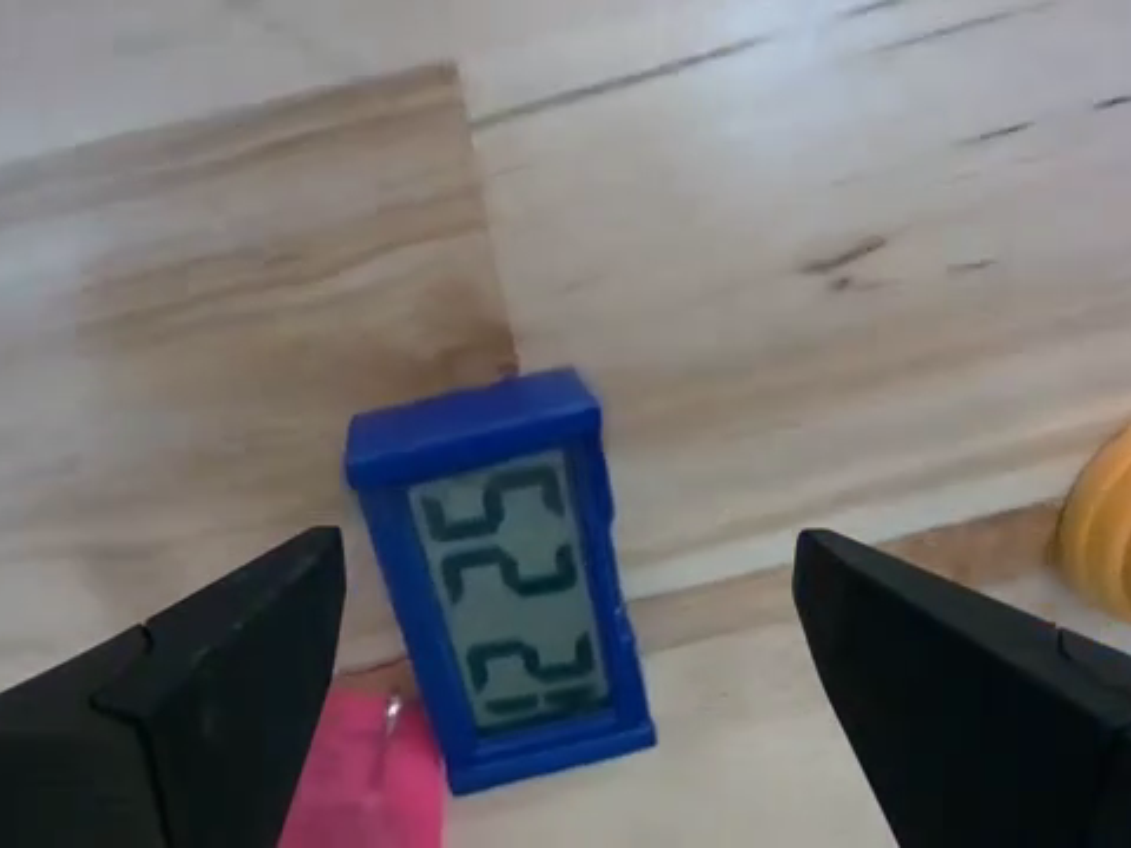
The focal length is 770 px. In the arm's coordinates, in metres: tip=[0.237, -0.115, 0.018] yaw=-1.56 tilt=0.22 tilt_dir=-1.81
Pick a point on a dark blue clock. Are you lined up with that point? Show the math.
Dark blue clock: at (503, 587)
Where the gripper would land: (565, 563)
Offset right in the image ~ -0.010 m
Offset up in the image ~ -0.001 m
Image right, in the arm's axes = (cos(yaw), sin(yaw)) = (cos(-1.56), sin(-1.56)) = (0.011, -1.000)
Image up, in the arm's axes = (-sin(yaw), cos(yaw)) = (1.000, 0.011)
Move = offset right * image right + offset up * image up = -0.010 * (0.011, -1.000) + (-0.001) * (1.000, 0.011) = (-0.001, 0.010) m
Target = tip + move = (0.237, -0.115) + (-0.001, 0.010) = (0.236, -0.105) m
Length of the move = sqrt((-0.001)**2 + 0.010**2) = 0.010 m
Lined up (within 0.02 m)? 0.010 < 0.02, so yes
